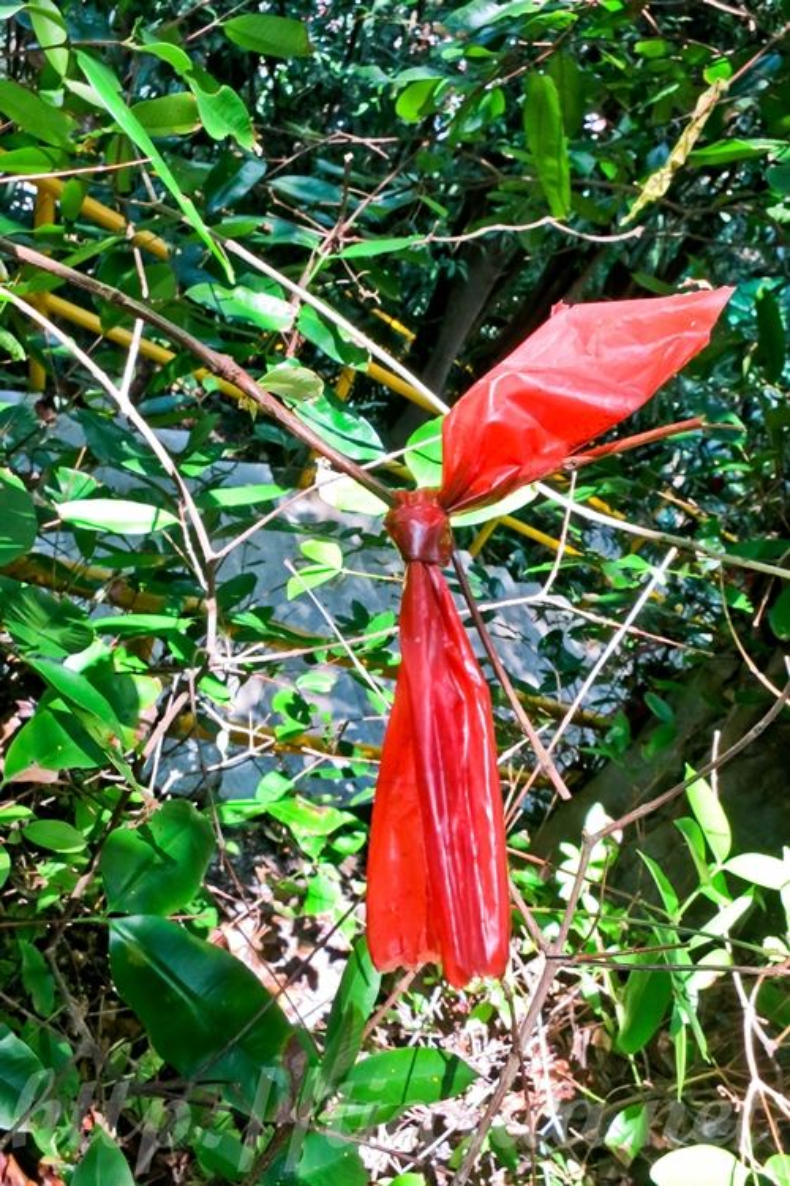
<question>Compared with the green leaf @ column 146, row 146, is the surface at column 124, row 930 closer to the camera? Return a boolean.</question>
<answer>False</answer>
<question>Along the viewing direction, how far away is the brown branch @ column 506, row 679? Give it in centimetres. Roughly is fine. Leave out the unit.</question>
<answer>70</answer>
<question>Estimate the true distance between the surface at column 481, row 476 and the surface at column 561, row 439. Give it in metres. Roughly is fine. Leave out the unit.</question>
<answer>0.04</answer>
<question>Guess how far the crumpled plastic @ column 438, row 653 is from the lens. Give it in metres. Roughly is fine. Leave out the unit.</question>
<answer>0.68</answer>
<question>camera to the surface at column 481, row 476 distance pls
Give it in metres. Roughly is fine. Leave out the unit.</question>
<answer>0.67</answer>
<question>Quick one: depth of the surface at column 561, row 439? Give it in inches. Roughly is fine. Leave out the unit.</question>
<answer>27</answer>
